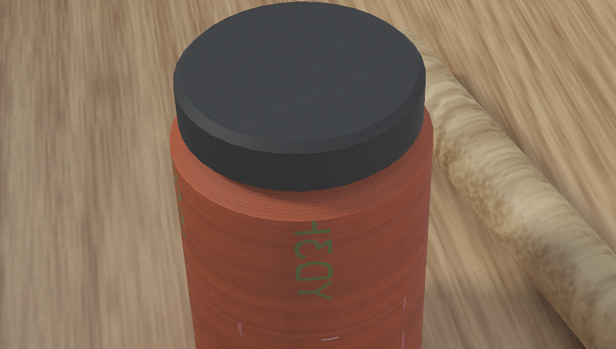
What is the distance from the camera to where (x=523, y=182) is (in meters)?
0.38

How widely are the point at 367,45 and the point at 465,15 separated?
8.50 inches

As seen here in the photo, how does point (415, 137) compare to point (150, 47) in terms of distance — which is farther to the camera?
point (150, 47)

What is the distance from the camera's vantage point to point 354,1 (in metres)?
0.51

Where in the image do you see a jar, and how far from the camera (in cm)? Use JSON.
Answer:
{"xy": [303, 180], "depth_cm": 26.8}

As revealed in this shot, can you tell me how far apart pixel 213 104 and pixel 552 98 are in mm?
213

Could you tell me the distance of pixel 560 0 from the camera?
0.50 metres

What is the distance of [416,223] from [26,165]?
18.8 cm

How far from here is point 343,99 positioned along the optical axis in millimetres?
274

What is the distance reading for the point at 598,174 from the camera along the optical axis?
41.9 cm

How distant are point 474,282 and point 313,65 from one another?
12.5cm

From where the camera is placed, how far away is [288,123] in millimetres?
268

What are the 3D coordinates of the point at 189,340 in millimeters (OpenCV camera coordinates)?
(-37, 51, 365)

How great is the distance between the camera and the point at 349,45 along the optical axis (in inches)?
11.44

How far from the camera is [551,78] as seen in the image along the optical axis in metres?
0.46

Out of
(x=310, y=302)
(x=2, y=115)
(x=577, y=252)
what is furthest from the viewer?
(x=2, y=115)

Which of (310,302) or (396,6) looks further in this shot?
(396,6)

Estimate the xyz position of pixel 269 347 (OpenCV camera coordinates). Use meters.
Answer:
(-0.010, 0.044, 0.303)
